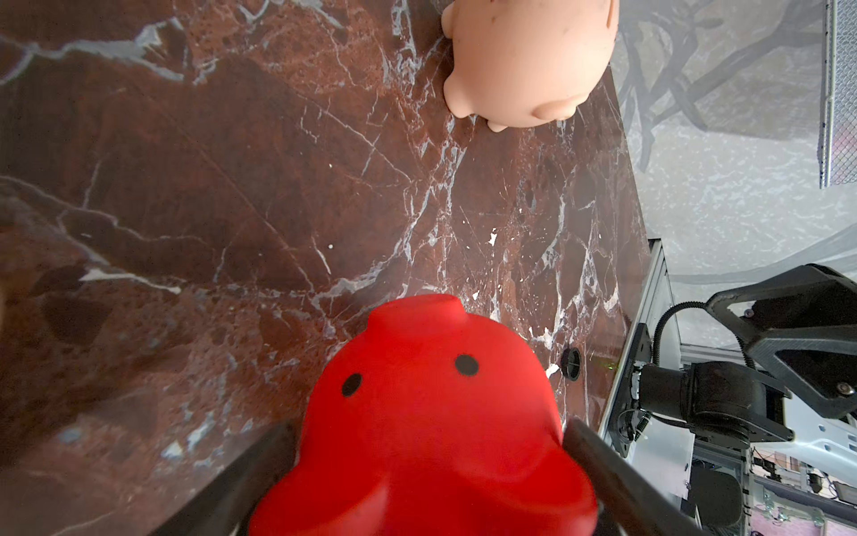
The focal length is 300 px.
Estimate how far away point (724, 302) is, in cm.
22.0
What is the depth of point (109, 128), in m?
0.11
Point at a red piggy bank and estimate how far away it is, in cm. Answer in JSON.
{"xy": [450, 449], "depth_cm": 7.7}
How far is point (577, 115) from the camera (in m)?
0.38
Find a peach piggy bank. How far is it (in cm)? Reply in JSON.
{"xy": [531, 49], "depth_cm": 16.8}
